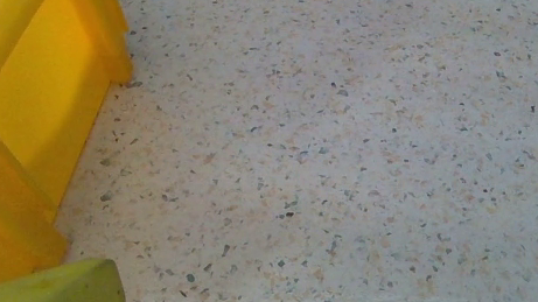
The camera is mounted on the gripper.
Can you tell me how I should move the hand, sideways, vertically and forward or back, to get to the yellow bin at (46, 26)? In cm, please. 10.3 cm to the left, 3.0 cm up and 8.6 cm forward
